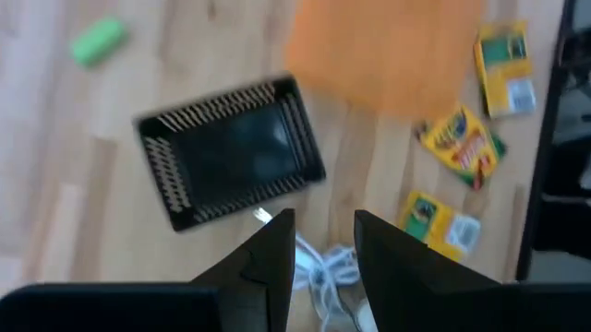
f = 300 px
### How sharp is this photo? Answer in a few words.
Blurry, with soft details

### Need depth of the surface at <560, 22> from the camera. Answer in m. No need to be exact. Just the number.
0.40

### What is the distance between the camera and the black basket at <231, 152>? Answer in m. No need to be exact. Just the number.
0.33

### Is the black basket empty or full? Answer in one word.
Empty

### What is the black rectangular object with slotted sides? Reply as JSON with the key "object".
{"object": "basket"}

